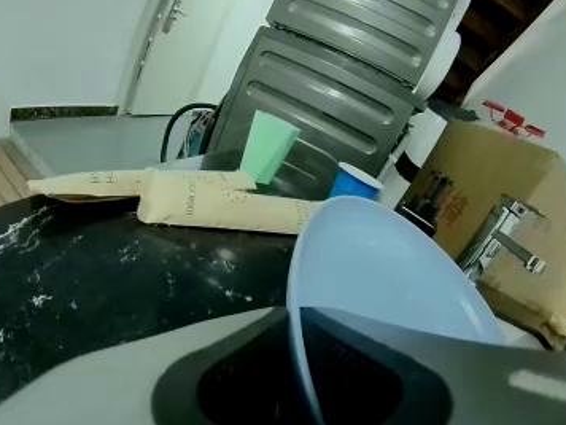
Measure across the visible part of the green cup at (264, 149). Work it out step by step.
Actual span ≈ 5.5 cm
Edges: (247, 141), (283, 158)
Span in the image = sqrt((283 - 247)^2 + (158 - 141)^2) = 40 px
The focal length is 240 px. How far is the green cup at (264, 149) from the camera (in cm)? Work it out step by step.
Distance from the camera = focal length * actual span / span in the image = 240 * 5.5 / 40 = 33.0 cm
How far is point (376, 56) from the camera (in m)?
0.565
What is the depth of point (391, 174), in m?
1.243
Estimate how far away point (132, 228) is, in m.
0.154
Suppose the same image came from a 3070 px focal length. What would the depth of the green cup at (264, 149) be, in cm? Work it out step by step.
Distance from the camera = focal length * actual span / span in the image = 3070 * 5.5 / 40 = 422.1 cm
